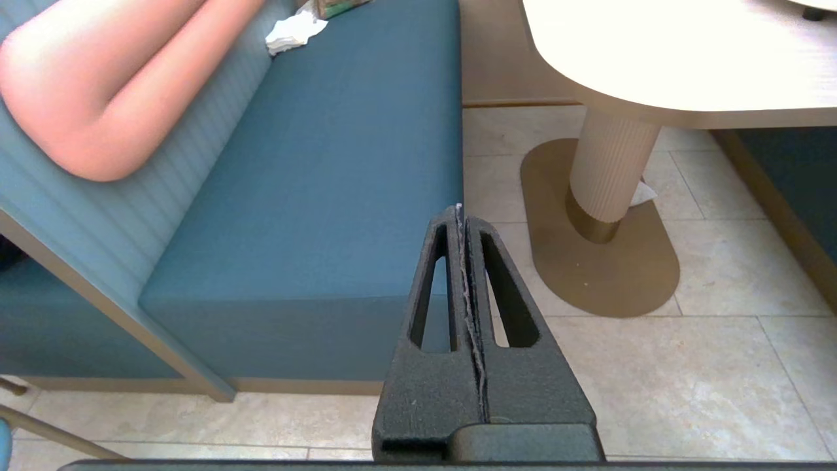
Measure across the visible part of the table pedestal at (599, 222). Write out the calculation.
Physical size ≈ 48.8 cm
Edge pixels: (585, 118), (613, 317)
Size in pixels = √((613 - 585)² + (317 - 118)²) = 201 px
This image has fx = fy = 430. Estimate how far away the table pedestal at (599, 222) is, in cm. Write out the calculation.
Depth = focal length · physical size / size in pixels = 430 · 48.8 / 201 = 104.4 cm
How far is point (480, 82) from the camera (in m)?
1.570
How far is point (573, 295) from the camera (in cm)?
106.5
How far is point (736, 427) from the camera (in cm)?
85.4
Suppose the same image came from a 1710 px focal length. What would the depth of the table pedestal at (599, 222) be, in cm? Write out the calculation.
Depth = focal length · physical size / size in pixels = 1710 · 48.8 / 201 = 415.2 cm
